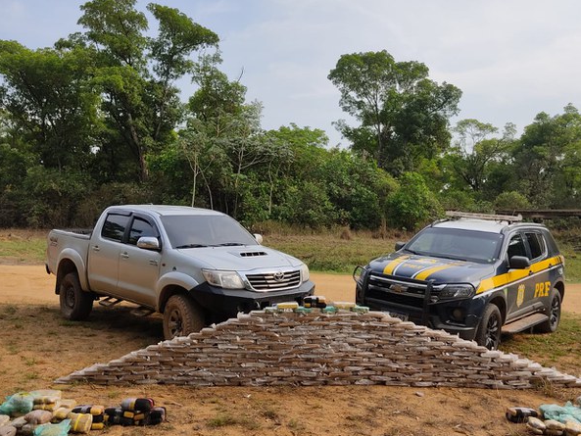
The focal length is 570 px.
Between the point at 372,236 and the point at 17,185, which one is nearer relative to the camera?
the point at 372,236

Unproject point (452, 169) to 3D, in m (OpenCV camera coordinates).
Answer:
(14.11, -4.19, 49.43)

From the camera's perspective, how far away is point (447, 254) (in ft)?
27.3

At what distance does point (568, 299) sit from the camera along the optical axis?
13188 mm

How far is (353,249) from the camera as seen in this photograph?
67.8 ft

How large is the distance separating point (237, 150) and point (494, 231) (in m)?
20.0

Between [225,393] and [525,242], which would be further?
[525,242]

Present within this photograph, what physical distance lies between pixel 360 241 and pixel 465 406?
1861 centimetres

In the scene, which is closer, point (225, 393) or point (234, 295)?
point (225, 393)

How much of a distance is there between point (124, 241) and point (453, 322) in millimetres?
4757

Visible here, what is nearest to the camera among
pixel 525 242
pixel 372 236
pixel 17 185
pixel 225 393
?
pixel 225 393

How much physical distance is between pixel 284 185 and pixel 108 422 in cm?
2358

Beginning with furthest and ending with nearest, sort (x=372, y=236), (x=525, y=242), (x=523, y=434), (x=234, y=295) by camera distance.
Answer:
1. (x=372, y=236)
2. (x=525, y=242)
3. (x=234, y=295)
4. (x=523, y=434)

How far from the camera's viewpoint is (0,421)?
4.72 m

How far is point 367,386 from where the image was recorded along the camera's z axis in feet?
19.9

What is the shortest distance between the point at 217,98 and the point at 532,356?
2887 centimetres

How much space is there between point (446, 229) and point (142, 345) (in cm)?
482

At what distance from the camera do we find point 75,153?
33.5m

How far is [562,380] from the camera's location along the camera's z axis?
6195 millimetres

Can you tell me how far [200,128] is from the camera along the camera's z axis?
1124 inches

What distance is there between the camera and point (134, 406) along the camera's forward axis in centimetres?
489

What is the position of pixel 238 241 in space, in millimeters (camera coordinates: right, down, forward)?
(-767, 347, 8543)

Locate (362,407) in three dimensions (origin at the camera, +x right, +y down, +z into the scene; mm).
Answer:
(677, 1782, 5432)
